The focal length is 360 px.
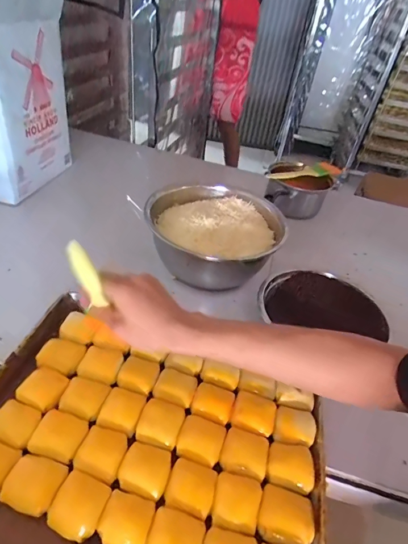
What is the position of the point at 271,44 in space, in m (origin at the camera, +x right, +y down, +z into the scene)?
(0.389, -1.307, 2.043)

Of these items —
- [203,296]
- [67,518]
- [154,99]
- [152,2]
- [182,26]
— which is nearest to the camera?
[67,518]

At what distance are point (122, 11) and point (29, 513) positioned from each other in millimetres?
1006

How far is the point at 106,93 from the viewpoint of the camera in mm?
1505

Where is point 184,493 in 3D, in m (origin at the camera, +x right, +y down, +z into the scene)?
(-0.020, 0.227, 0.365)

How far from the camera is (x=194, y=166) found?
109.0 cm

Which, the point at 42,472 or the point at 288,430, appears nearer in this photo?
the point at 42,472

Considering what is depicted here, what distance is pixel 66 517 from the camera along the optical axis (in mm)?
341

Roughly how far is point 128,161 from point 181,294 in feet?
2.266

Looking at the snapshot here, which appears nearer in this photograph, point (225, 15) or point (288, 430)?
point (288, 430)

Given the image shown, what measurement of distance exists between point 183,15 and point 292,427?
139.7cm

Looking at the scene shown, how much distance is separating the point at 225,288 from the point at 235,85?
1275 mm

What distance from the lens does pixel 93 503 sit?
0.350 metres

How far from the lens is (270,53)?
6.719 ft

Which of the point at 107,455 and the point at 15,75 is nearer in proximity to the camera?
the point at 107,455

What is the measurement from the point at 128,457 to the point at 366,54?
242.9cm

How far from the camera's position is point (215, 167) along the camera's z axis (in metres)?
1.074

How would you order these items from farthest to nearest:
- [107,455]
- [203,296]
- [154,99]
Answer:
1. [154,99]
2. [203,296]
3. [107,455]

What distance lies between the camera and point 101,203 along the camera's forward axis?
122.6 centimetres

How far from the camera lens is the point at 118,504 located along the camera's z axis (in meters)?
0.353

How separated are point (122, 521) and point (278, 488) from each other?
0.537 feet

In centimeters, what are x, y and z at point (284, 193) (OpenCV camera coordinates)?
(18.8, -18.2, 82.9)

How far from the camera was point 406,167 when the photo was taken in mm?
2346
